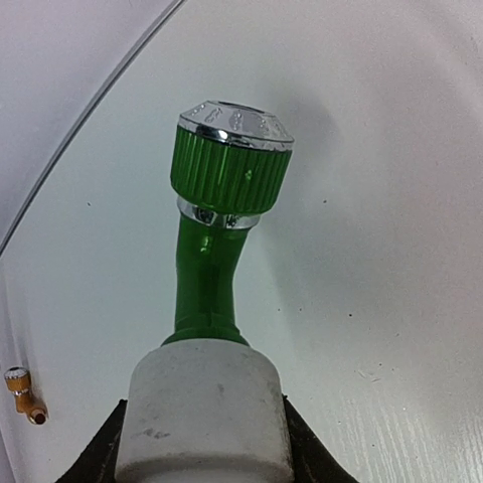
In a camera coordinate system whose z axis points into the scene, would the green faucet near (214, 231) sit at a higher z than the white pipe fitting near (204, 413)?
yes
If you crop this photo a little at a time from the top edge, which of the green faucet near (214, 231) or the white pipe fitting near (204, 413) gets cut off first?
the green faucet
